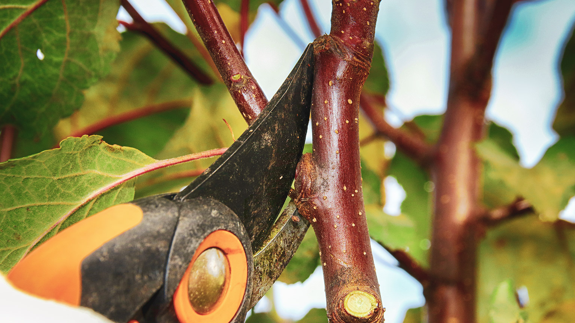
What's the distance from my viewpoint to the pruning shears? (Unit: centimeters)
The depth is 12.2 cm.
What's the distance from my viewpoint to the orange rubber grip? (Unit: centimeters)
The depth is 11.5 cm.
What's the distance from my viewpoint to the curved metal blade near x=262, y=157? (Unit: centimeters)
The depth is 14.1 cm.
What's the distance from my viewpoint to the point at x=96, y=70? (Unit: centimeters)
The depth is 20.4 cm.
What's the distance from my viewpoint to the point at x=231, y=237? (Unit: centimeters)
The depth is 12.9 cm.
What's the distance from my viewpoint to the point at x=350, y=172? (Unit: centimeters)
The depth is 15.4 cm.
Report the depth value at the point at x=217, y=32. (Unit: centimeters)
Looks like 15.8 cm.
